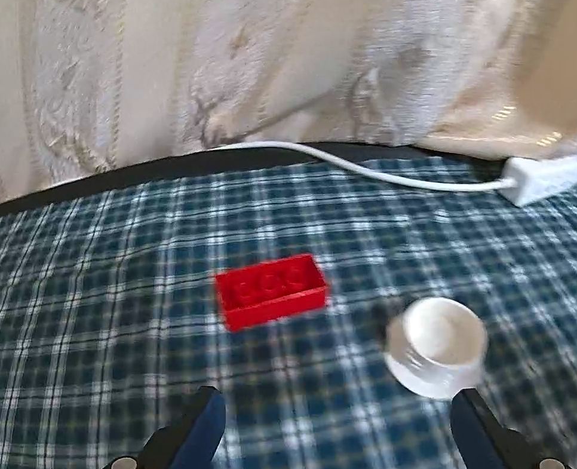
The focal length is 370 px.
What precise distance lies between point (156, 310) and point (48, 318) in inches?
3.64

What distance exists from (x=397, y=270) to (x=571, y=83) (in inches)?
11.32

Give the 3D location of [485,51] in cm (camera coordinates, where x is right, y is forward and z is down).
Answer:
(18.3, 29.3, -18.9)

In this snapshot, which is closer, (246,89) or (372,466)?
(372,466)

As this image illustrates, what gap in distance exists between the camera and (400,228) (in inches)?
11.46

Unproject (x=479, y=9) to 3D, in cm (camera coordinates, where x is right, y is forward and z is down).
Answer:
(15.5, 24.8, -20.7)

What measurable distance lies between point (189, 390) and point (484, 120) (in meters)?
0.384

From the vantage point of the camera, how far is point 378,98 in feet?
1.050

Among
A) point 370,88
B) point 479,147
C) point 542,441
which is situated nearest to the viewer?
point 542,441

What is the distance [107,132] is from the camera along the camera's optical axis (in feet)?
1.141

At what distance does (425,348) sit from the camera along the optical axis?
182mm

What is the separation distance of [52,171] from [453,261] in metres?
0.419

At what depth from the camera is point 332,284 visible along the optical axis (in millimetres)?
246

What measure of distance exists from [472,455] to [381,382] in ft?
0.375

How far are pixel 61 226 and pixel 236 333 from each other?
219 mm

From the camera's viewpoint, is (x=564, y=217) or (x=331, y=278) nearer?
(x=331, y=278)

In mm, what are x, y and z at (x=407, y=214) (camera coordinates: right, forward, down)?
(102, 306, -19)

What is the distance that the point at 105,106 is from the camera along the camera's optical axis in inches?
12.79

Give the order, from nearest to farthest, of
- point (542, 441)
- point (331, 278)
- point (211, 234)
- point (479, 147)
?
point (542, 441) < point (331, 278) < point (211, 234) < point (479, 147)

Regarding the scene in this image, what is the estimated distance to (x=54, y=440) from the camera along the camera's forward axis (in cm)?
15.8

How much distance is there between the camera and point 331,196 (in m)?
0.326

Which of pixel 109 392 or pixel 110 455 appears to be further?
pixel 109 392

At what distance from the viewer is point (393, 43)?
263mm
